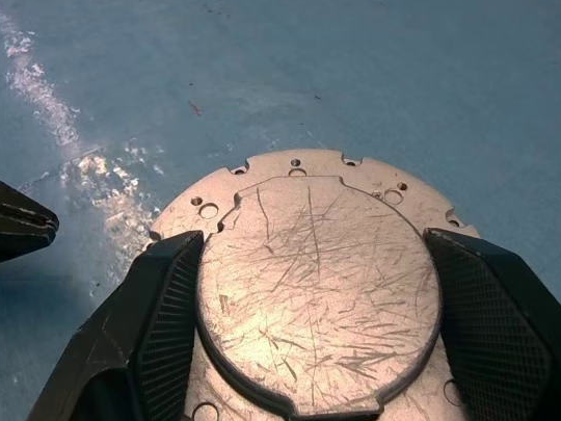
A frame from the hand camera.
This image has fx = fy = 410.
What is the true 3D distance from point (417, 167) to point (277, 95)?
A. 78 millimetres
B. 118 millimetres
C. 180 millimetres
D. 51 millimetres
A. 78 millimetres
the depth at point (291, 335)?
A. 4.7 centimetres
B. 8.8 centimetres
B. 8.8 centimetres
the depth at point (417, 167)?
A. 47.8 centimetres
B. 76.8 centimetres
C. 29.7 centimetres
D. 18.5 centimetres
D. 18.5 centimetres
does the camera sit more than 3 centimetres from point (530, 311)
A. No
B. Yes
B. Yes
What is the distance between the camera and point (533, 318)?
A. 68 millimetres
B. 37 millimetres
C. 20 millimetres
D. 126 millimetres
A. 68 millimetres
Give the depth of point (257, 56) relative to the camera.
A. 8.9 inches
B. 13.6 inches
A. 8.9 inches
